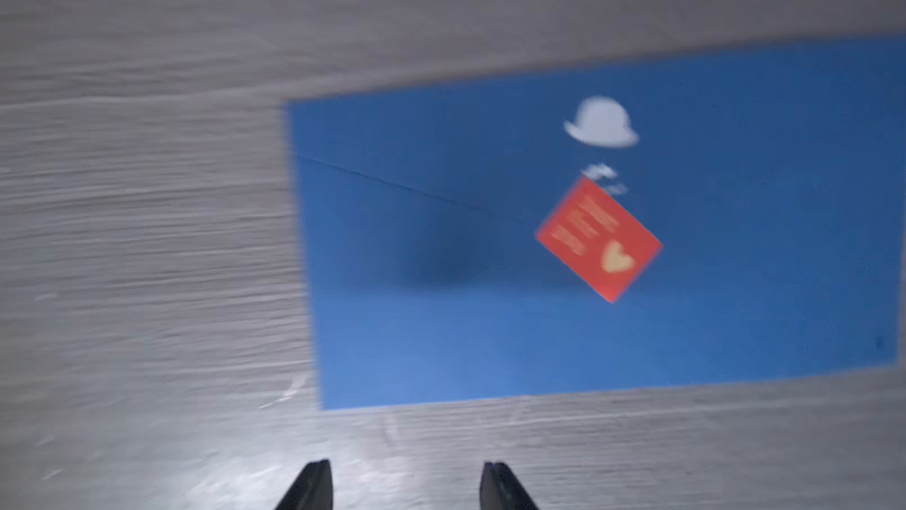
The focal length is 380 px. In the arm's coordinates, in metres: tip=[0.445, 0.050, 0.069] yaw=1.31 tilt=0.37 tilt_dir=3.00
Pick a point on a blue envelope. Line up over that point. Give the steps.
Blue envelope: at (419, 332)
Going straight down, the gripper lands at: (426, 390)
Gap right in the image ~ -0.003 m
Gap up in the image ~ 0.021 m
Image right, in the arm's axes = (cos(yaw), sin(yaw)) = (cos(1.31), sin(1.31)) = (0.258, 0.966)
Image up, in the arm's axes = (-sin(yaw), cos(yaw)) = (-0.966, 0.258)
Move = gap right * image right + gap up * image up = -0.003 * (0.258, 0.966) + 0.021 * (-0.966, 0.258) = (-0.021, 0.003) m
Goal = tip + move = (0.445, 0.050) + (-0.021, 0.003) = (0.424, 0.053) m
Distance to move = sqrt((-0.021)**2 + 0.003**2) = 0.021 m
Lined up before the move (within 0.02 m)? 0.021 >= 0.02, so no
